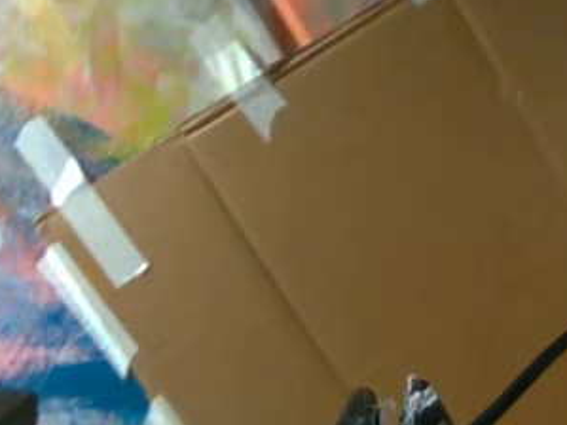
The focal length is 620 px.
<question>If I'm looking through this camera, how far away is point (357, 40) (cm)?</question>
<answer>75.4 centimetres.</answer>
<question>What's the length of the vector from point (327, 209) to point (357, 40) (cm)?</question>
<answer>21.1 centimetres.</answer>
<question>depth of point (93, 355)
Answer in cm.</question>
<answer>81.8 centimetres.</answer>
